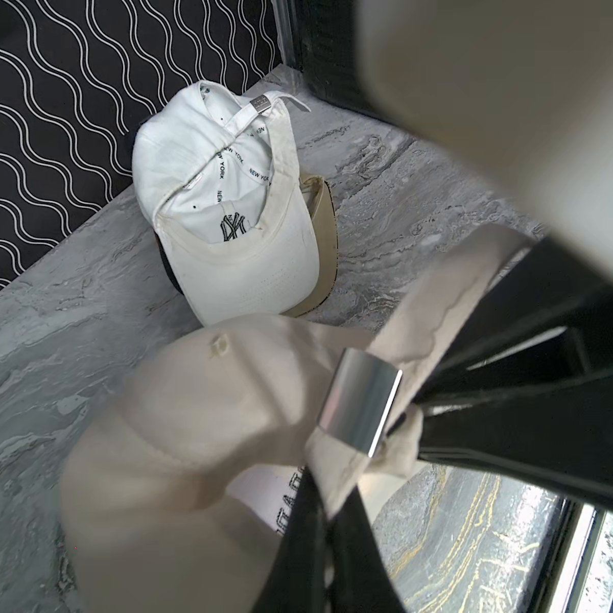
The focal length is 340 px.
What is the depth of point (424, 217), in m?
0.50
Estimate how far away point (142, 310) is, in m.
0.45
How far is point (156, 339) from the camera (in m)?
0.43
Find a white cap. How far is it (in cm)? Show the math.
Location: (214, 164)
Edge pixels: (141, 208), (301, 195)
Apparent size = √((301 − 141)² + (208 − 195)²) = 161 px
True size ≈ 16.7 cm
Distance from the camera = focal length × true size ÷ apparent size = 340 × 16.7 ÷ 161 = 35.3 cm
